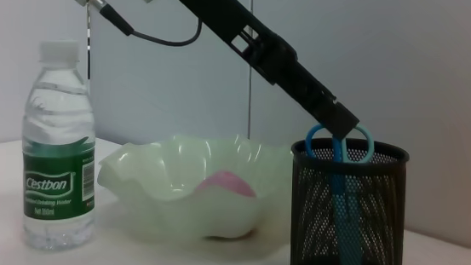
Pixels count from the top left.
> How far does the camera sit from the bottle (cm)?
approx. 43.0 cm
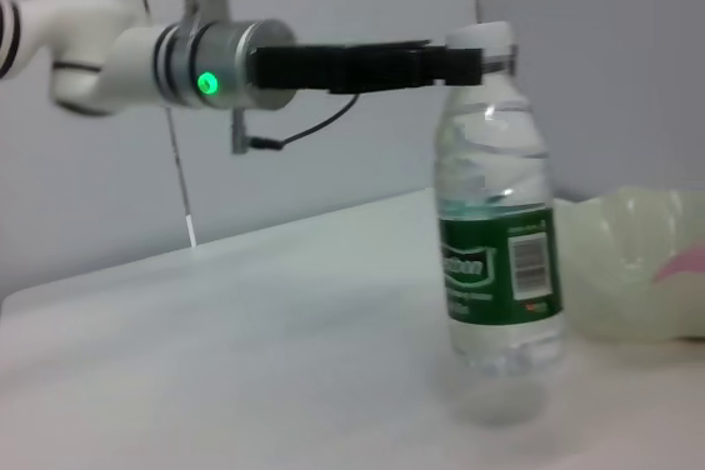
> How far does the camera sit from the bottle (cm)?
approx. 37.4 cm
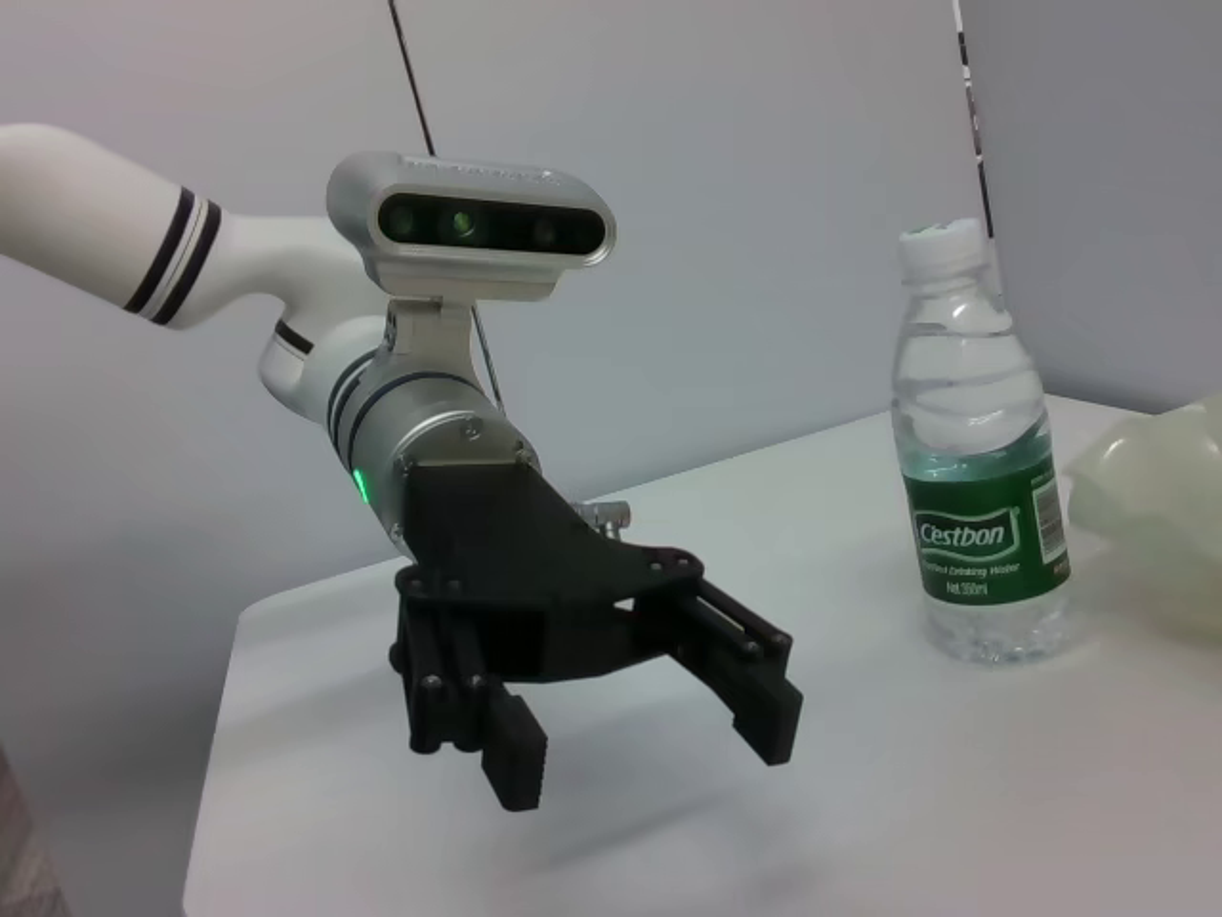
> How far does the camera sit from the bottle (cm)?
approx. 45.0 cm
